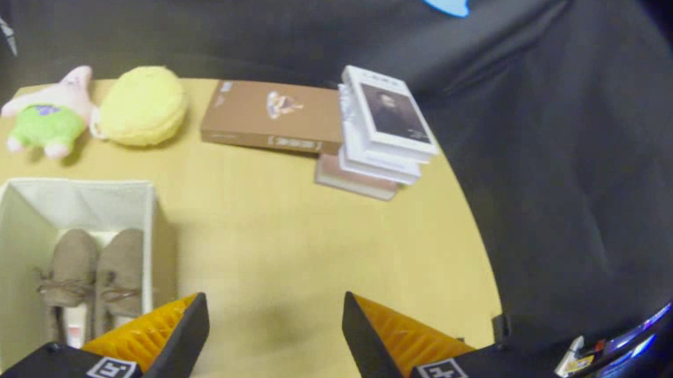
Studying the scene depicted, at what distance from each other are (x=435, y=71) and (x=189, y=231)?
0.89m

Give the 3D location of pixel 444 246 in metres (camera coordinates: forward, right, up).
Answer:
(0.582, 0.236, -0.138)

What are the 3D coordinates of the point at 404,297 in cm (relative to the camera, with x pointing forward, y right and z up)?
(48.1, 12.8, -22.0)

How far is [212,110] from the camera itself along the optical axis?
1.658 ft

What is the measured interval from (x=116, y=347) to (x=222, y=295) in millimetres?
331

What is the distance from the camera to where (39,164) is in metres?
0.33

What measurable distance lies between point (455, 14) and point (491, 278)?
2.659 feet

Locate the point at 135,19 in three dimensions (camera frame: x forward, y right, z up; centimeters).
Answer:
(49.8, -50.0, 53.0)

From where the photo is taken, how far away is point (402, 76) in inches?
34.27

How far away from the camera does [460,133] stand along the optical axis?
1.16 metres

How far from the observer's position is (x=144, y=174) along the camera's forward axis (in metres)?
0.42

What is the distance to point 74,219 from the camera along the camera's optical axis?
27.7 centimetres

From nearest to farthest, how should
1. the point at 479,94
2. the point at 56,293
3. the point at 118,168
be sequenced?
the point at 56,293 → the point at 118,168 → the point at 479,94

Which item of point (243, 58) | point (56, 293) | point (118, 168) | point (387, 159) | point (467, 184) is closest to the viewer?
point (56, 293)

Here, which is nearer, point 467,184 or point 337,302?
point 337,302

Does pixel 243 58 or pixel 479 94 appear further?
pixel 479 94

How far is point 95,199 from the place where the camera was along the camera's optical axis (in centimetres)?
24.8

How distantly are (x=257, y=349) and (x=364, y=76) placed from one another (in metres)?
0.69

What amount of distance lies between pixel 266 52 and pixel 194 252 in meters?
0.65

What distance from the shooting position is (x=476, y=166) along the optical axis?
1.10 meters

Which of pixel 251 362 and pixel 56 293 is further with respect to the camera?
pixel 251 362

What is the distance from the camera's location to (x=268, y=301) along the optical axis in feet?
1.29

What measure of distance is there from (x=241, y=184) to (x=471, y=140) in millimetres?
1010
